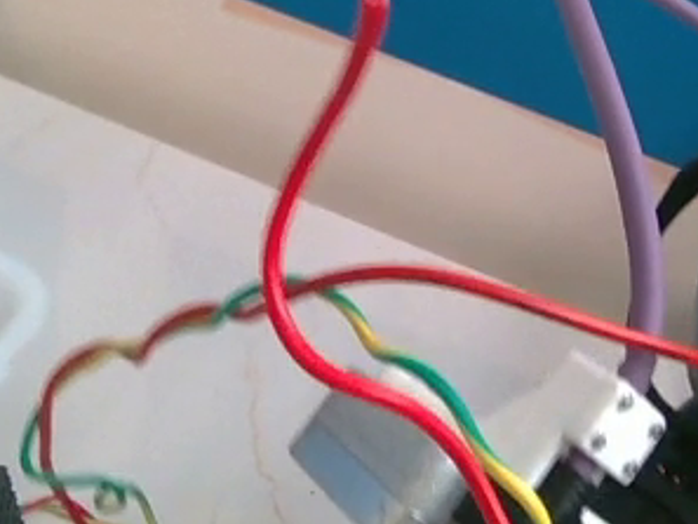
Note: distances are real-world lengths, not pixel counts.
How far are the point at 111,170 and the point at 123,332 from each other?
180mm

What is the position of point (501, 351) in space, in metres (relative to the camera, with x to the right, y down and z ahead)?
(0.110, 0.064, 0.667)

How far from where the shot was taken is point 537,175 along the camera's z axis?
2.412 feet

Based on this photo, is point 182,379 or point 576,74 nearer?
point 182,379

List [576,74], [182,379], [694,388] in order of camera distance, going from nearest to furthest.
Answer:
[694,388] < [182,379] < [576,74]

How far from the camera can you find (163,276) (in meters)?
0.65

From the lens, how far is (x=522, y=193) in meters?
0.75

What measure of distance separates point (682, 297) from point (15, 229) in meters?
0.51

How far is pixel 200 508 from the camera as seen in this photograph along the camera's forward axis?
1.655 ft

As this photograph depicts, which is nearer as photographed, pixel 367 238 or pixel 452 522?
pixel 452 522

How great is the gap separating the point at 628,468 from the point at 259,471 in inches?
14.83

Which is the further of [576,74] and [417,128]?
[417,128]

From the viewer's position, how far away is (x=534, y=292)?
2.592 ft

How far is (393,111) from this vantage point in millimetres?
748

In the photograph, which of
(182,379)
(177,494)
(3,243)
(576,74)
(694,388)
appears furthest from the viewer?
(576,74)

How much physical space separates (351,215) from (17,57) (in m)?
0.33

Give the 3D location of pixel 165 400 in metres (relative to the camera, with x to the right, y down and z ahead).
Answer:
(-0.105, 0.079, 0.557)

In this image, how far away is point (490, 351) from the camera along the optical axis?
66.3cm

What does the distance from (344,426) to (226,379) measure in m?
0.39

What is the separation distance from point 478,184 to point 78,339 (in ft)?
1.11

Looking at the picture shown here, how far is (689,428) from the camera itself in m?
0.25

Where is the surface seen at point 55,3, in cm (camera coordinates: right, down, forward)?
(-25.1, -22.3, 80.1)

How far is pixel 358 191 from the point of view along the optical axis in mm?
795
